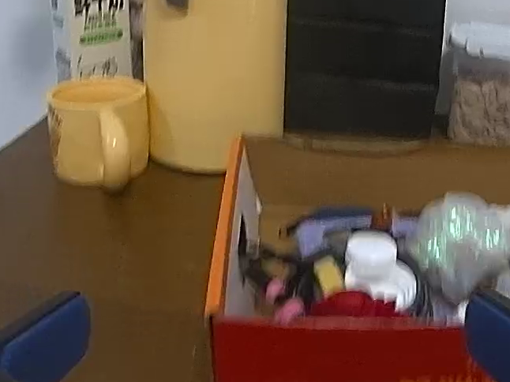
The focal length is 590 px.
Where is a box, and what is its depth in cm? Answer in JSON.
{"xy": [306, 372], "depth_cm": 25.5}
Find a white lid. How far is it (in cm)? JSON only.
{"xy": [481, 40], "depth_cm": 59.8}
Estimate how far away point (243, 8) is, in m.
0.510
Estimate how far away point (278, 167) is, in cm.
46.1
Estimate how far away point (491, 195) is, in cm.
47.3
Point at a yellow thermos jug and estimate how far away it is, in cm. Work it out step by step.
Pixel: (214, 29)
Opposite edges: (144, 1), (286, 5)
Apparent size = √((286 − 144)² + (5 − 1)²) = 142 px
True size ≈ 13.1 cm
Distance from the camera = focal length × true size / apparent size = 590 × 13.1 / 142 = 54.4 cm
